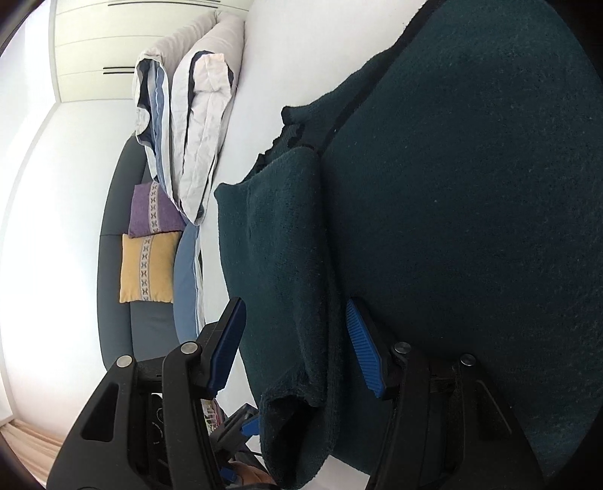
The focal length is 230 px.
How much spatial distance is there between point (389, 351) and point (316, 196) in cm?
10.1

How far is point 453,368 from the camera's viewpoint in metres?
0.07

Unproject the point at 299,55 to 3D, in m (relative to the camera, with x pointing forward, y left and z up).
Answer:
(0.222, -0.004, 0.234)

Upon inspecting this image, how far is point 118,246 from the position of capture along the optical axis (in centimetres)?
140.1

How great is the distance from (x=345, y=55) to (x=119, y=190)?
2.03 meters

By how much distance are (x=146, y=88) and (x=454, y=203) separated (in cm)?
89.7

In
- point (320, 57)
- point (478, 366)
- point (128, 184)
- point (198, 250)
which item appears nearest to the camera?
point (478, 366)

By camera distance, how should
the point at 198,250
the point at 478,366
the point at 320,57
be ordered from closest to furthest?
1. the point at 478,366
2. the point at 320,57
3. the point at 198,250

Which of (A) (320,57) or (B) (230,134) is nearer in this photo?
(A) (320,57)

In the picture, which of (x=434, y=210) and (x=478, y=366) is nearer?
(x=478, y=366)

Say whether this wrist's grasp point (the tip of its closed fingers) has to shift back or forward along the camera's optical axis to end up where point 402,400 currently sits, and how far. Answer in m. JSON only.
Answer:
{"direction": "back", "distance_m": 0.075}

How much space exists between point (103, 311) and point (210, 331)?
1.91 meters

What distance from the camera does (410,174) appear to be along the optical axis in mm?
102

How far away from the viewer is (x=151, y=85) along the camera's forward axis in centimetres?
51.4

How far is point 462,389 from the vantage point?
2.13 inches

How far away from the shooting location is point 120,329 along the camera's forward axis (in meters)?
1.28

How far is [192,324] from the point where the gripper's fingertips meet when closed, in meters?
1.11

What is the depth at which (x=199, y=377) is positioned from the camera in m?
0.07

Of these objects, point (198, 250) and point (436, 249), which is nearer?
point (436, 249)

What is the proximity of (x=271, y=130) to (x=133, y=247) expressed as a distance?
155.3 cm

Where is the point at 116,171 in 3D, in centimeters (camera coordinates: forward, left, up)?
(152.5, 157.7, 63.1)

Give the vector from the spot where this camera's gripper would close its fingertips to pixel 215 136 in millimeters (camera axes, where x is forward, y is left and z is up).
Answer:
(448, 228, 336)

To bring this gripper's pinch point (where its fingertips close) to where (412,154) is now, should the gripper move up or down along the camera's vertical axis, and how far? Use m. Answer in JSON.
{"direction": "up", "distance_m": 0.081}

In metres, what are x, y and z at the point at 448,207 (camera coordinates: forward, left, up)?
(0.087, -0.067, 0.016)

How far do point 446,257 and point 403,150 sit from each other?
0.06 m

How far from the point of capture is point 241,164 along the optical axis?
40.7cm

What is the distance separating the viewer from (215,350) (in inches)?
3.07
